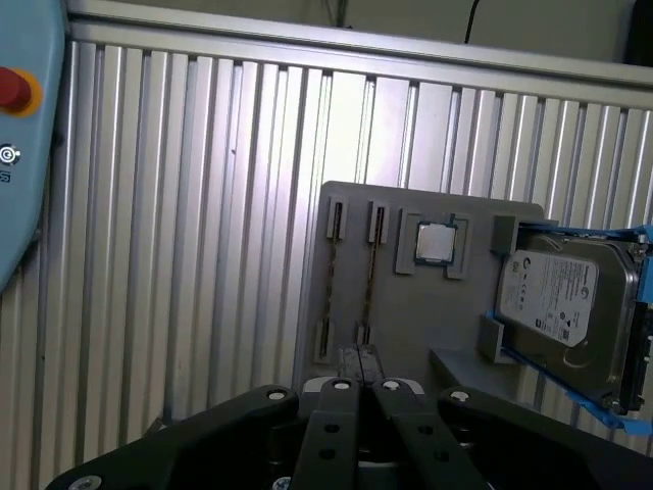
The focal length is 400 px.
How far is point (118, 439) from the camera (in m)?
0.380
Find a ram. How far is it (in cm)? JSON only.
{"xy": [372, 274], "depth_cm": 35.9}
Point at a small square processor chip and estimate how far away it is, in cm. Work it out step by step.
Position in the image: (435, 242)
Endpoints: (433, 262), (437, 223)
Size in the image = √((437 - 433)² + (262 - 223)²) = 39 px
Physical size ≈ 3.4 cm
Distance from the camera = focal length × physical size / size in the image = 400 × 3.4 / 39 = 34.9 cm
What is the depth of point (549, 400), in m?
0.390
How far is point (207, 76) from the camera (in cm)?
34.9
